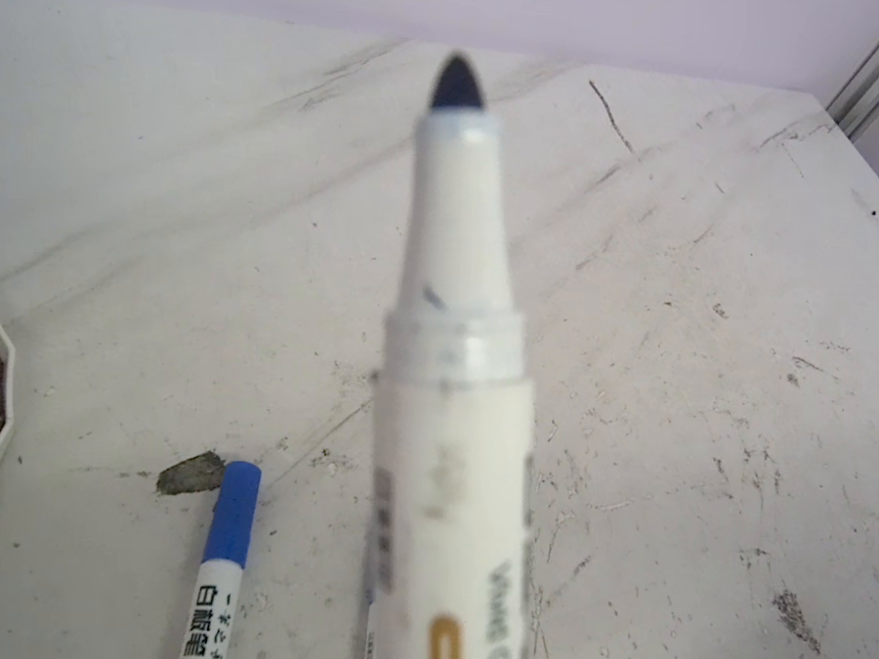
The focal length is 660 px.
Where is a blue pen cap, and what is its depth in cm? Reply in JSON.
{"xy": [230, 533], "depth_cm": 21.8}
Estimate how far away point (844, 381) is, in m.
0.398
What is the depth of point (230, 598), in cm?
20.8
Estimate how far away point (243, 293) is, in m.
0.283
